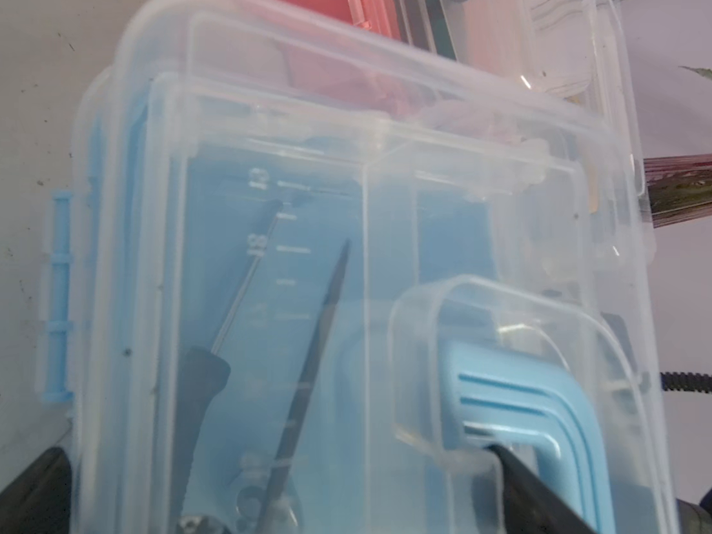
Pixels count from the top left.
Can you tell how far the point at (73,505) is from the camera?
A. 19 mm
B. 9 mm
C. 76 mm
D. 38 mm
Answer: C
the point at (77,440) further than 100 mm from cam
A. No
B. Yes
Answer: A
Estimate the camera's range to the point at (470,399).
A. 74 mm
B. 53 mm
C. 104 mm
D. 147 mm
Answer: C
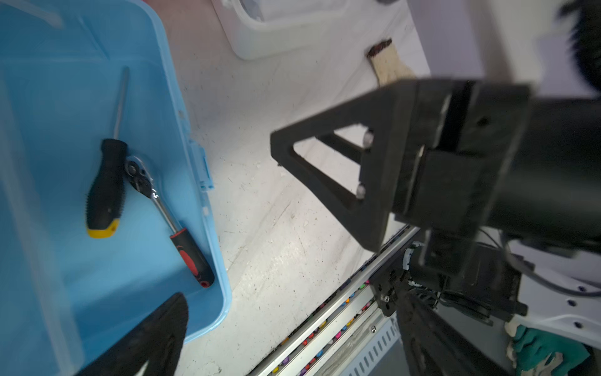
Can you tell how far the point at (59,143) is from the camera?
A. 62 mm
B. 199 mm
C. 111 mm
D. 35 mm
Answer: B
the point at (257,287) further than 600 mm from cam
A. Yes
B. No
Answer: B
Estimate the camera's range to the point at (468,250).
A. 85 mm
B. 128 mm
Answer: A
